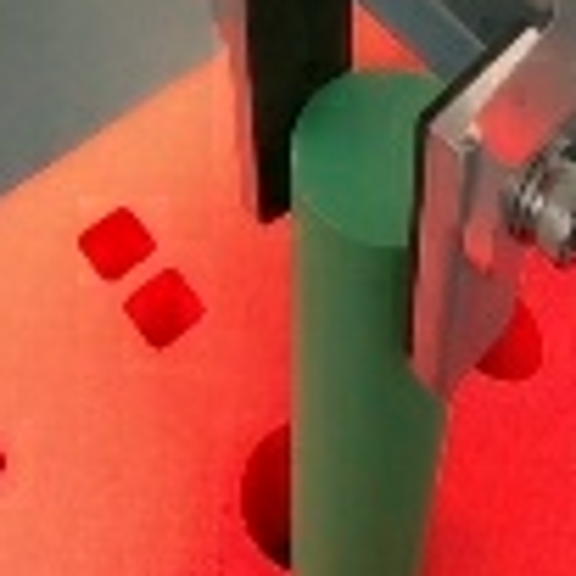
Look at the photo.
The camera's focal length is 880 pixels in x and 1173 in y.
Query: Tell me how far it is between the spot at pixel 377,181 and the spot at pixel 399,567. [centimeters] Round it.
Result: roughly 7 cm
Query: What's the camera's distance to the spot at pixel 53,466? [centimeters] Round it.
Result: Looks like 23 cm.
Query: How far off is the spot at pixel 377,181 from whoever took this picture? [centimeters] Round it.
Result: The camera is 14 cm from the spot at pixel 377,181.
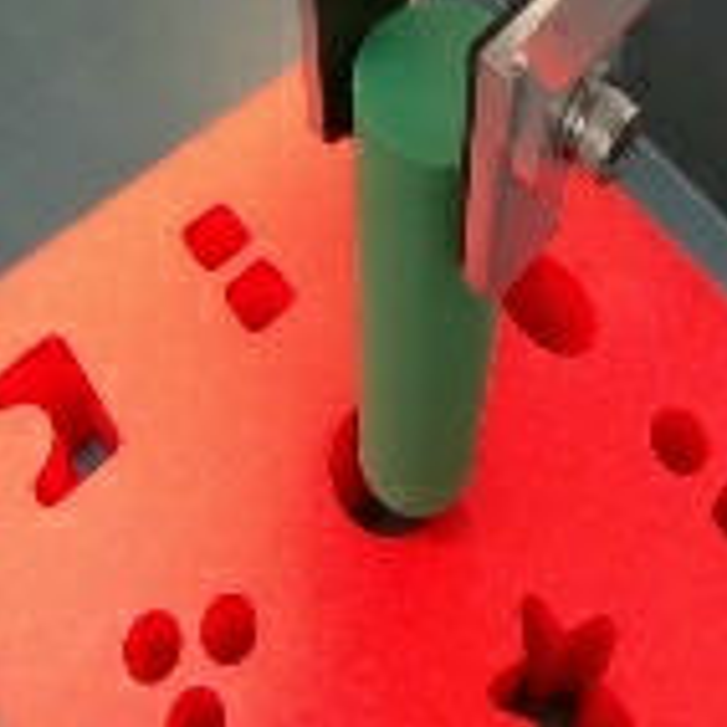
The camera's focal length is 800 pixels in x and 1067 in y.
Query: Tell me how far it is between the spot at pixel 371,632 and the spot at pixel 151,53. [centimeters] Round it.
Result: roughly 26 cm
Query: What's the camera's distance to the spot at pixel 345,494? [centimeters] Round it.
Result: Looks like 26 cm.
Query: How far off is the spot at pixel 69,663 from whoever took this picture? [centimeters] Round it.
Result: The camera is 21 cm from the spot at pixel 69,663.
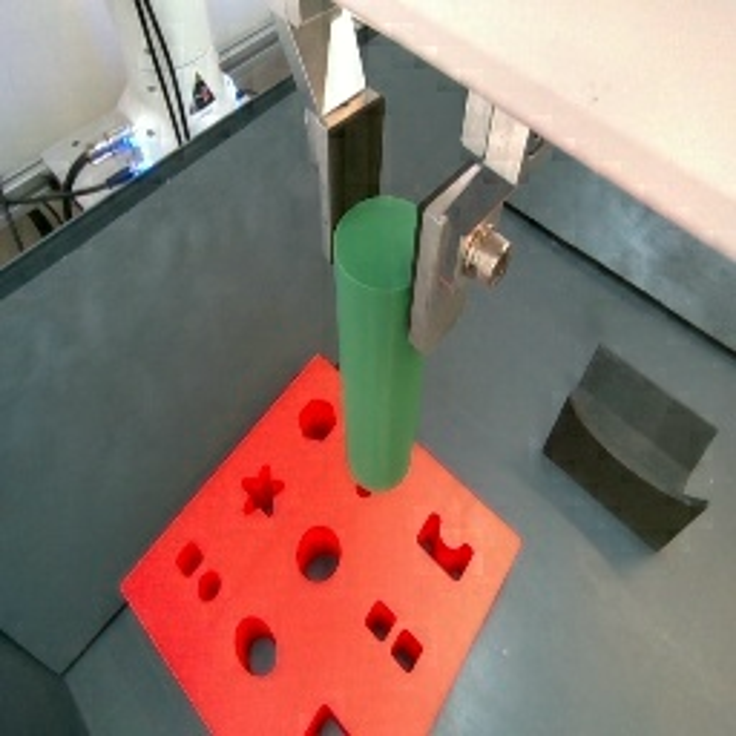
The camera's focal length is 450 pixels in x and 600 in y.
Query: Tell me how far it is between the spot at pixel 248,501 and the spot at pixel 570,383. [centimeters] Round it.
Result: roughly 35 cm
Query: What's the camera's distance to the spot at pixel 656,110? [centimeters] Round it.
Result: Looks like 6 cm.
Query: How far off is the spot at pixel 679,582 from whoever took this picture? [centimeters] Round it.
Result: The camera is 40 cm from the spot at pixel 679,582.
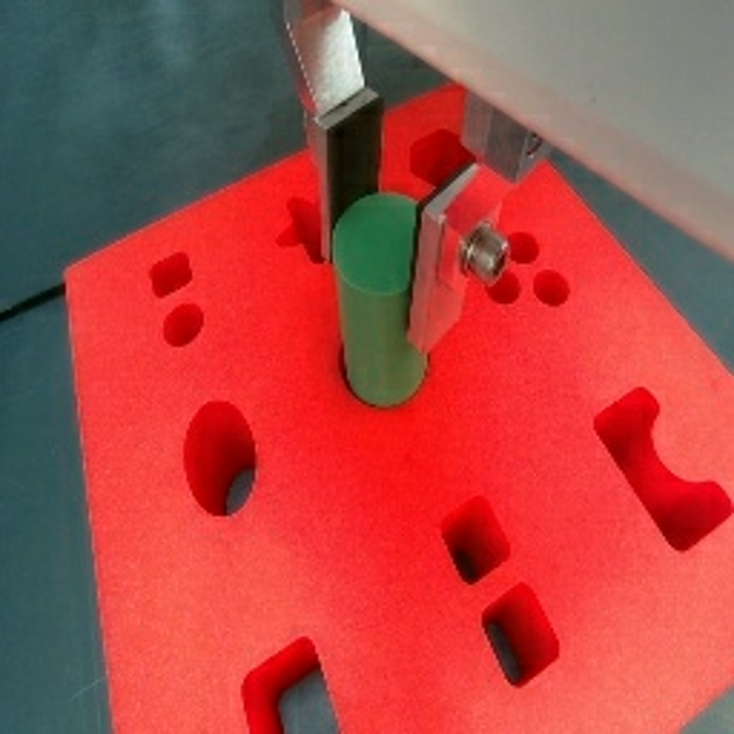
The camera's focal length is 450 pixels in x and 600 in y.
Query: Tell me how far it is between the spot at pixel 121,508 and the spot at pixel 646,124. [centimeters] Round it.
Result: roughly 18 cm
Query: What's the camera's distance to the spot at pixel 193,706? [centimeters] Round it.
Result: Looks like 14 cm.
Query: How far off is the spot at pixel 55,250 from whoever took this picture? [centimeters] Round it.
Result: The camera is 27 cm from the spot at pixel 55,250.
